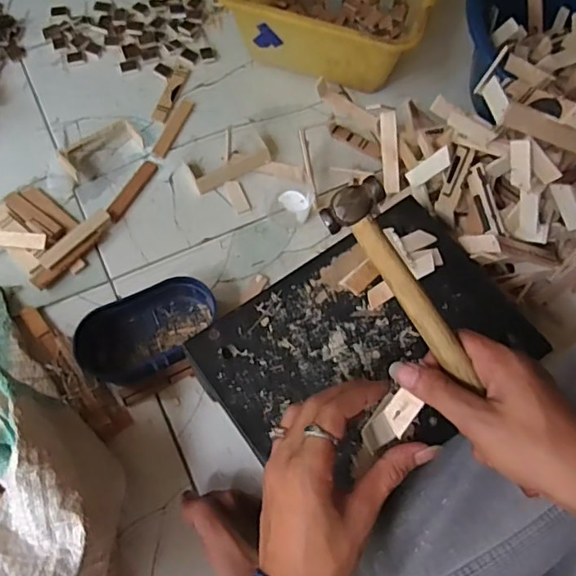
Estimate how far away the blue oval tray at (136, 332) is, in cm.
60.6
